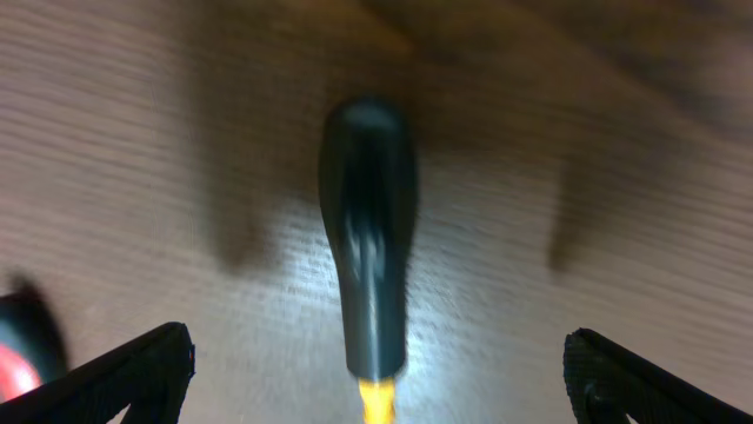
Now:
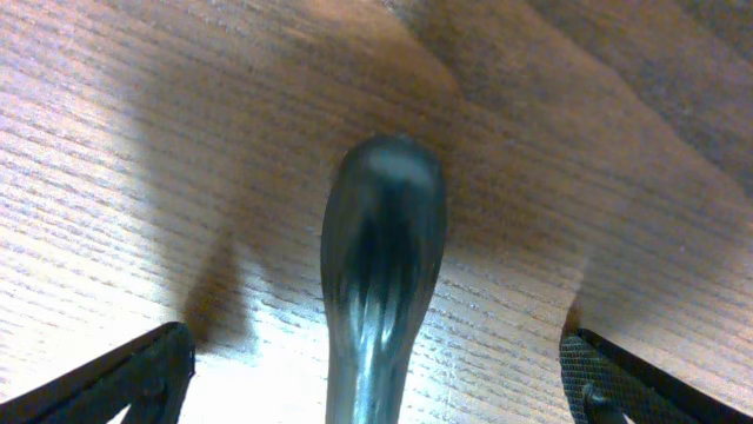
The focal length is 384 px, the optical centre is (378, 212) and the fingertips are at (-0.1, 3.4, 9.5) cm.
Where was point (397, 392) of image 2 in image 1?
[401, 312]
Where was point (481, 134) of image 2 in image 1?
[440, 87]
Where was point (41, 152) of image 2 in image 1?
[99, 123]
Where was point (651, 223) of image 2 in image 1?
[604, 146]
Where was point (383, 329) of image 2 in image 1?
[378, 258]
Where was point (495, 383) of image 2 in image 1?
[492, 307]
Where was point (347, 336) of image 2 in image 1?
[349, 267]
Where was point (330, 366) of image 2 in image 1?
[341, 294]
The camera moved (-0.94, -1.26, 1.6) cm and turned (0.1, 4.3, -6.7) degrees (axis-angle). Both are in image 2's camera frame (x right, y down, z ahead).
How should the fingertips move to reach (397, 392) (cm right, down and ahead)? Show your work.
Match in image 1: (401, 312)
Lens distortion: small
With the camera's turn undone = (401, 312) rotated by (-0.1, -4.3, 6.7) degrees = (360, 313)
Parallax in y = 313 - 392 = -79 px
Pixels from centre = 313 - 212 = 101 px
Depth = (focal length * move down - pixels from centre * move ahead) / parallax = (384 * (-1.26) - 101 * 1.6) / (-79) = (-483.84 - 161.6) / (-79) = -645.44 / (-79) = 8.2 cm
Right of the camera = (x - centre x) * depth / focal length = (397 - 378) * 8.2 / 384 = 0.4 cm
Down from the camera = (y - centre y) * depth / focal length = (392 - 212) * 8.2 / 384 = 3.8 cm
From the fingertips = (right, down, depth) - fingertips = (0.4, 3.8, 8.2) - (-0.1, 3.4, 9.5) = (0.5, 0.4, -1.3) cm
Between the fingers? yes
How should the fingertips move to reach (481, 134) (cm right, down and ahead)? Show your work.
Match in image 1: (440, 87)
Lens distortion: small
With the camera's turn undone = (440, 87) rotated by (-0.1, -4.3, 6.7) degrees = (425, 95)
Parallax in x = 425 - 481 = -56 px
Pixels from centre = 425 - 378 = 47 px
Depth = (focal length * move right - pixels from centre * move ahead) / parallax = (384 * (-0.94) - 47 * 1.6) / (-56) = (-360.96 - 75.2) / (-56) = -436.16 / (-56) = 7.8 cm
Right of the camera = (x - centre x) * depth / focal length = (481 - 378) * 7.8 / 384 = 2.1 cm
Down from the camera = (y - centre y) * depth / focal length = (134 - 212) * 7.8 / 384 = -1.6 cm
From the fingertips = (right, down, depth) - fingertips = (2.1, -1.6, 7.8) - (-0.1, 3.4, 9.5) = (2.2, -5.0, -1.7) cm
Between the fingers? no
